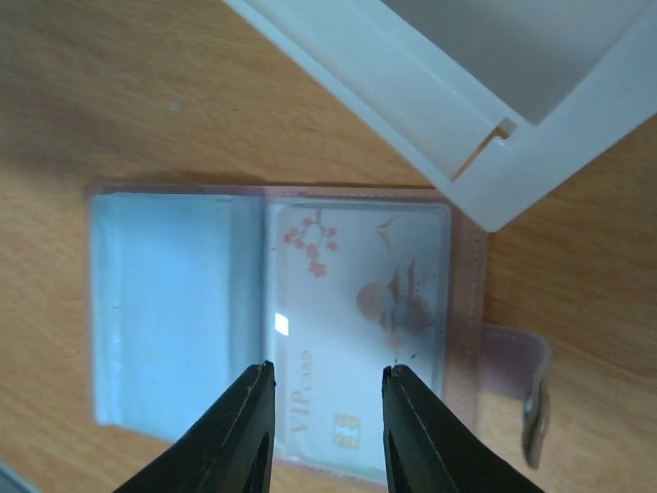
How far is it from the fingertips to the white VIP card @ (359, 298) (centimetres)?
4.1 cm
